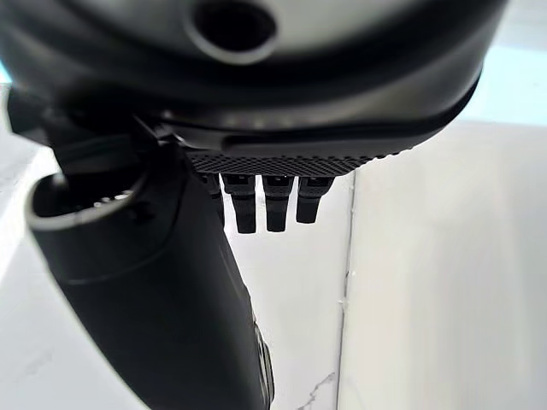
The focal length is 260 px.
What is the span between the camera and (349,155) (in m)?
0.07

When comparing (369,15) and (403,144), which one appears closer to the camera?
(369,15)

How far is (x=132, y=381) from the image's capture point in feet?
0.20

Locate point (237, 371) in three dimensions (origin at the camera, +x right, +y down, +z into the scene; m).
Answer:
(-0.010, 0.044, 0.073)

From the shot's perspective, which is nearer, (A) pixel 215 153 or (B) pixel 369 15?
(B) pixel 369 15

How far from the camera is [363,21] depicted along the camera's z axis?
0.04 metres

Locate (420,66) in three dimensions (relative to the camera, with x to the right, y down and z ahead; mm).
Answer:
(29, -29, 50)

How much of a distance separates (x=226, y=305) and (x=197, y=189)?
3.1cm

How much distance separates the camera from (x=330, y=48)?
4.8cm

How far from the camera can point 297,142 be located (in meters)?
0.07

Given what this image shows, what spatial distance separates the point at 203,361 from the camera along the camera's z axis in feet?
0.21

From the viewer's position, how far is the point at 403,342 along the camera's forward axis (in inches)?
13.11

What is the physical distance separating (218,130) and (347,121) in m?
0.03

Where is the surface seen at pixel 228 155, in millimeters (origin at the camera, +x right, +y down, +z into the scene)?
(-12, -16, 68)

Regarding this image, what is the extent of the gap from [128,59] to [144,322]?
5.1cm

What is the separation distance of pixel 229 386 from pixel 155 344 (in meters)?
0.03

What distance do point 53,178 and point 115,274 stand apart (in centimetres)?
2.5

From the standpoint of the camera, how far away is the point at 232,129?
58mm

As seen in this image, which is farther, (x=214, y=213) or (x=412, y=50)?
(x=214, y=213)

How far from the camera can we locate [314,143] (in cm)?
6.7

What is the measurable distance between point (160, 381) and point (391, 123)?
0.270 feet
